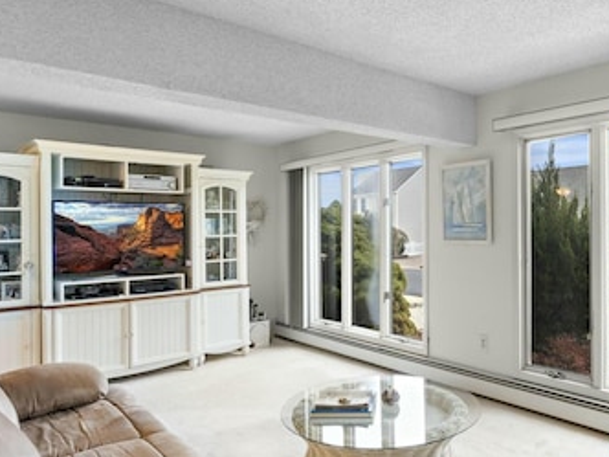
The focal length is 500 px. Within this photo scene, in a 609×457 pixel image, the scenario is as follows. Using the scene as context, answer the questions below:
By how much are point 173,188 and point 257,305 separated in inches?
70.3

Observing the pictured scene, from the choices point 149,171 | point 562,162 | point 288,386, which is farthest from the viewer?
point 149,171

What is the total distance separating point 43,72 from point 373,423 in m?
2.11

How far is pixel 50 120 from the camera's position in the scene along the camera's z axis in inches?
201

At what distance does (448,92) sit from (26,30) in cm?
258

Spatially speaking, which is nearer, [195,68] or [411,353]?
[195,68]

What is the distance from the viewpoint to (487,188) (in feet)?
11.9

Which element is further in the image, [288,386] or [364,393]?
[288,386]

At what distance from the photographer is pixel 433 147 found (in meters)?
4.11

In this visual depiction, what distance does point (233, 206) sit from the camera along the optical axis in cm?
557

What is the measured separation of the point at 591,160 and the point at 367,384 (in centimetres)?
206

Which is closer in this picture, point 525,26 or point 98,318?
point 525,26

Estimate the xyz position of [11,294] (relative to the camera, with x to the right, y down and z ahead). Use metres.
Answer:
(-2.30, 0.54, 4.56)

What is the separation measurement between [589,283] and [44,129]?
484 centimetres

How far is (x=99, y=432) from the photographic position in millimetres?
2335

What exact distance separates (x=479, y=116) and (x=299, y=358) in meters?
2.97

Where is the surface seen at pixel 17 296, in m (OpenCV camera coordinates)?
(-2.26, 0.56, 4.57)

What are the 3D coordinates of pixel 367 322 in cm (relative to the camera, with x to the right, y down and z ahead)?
(70, 98, 517)

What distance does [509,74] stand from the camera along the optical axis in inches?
125

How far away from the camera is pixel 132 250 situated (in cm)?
508

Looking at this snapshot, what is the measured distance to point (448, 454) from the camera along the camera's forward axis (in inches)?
93.2

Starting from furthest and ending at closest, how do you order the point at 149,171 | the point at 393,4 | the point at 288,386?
the point at 149,171 > the point at 288,386 > the point at 393,4

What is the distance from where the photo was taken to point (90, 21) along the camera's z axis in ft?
7.60
